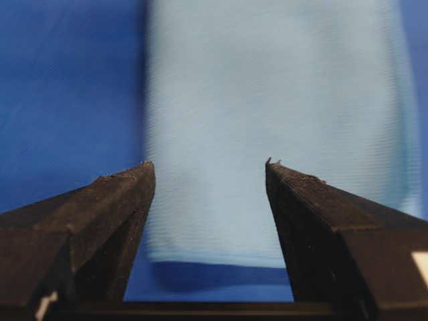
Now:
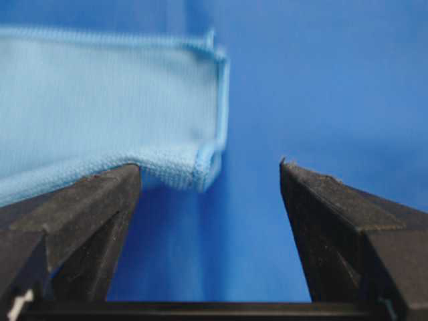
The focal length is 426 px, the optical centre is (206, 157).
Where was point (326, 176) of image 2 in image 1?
on the gripper
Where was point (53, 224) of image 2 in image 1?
on the gripper
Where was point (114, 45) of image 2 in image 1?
out of view
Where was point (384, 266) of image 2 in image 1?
on the gripper
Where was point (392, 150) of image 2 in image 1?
out of view
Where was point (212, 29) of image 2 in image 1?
out of view
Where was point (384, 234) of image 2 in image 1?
on the gripper
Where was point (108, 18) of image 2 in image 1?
out of view
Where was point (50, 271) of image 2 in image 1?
on the gripper
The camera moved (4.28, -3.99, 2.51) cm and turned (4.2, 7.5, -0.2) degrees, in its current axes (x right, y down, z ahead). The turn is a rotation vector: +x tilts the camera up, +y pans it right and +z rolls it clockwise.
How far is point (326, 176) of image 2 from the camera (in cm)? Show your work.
Match in image 1: it moves with the camera, so can't triangulate
Depth by eye ≈ 13.9 cm
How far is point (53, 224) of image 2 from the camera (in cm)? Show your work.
Match in image 1: it moves with the camera, so can't triangulate
Depth by eye ≈ 9.7 cm
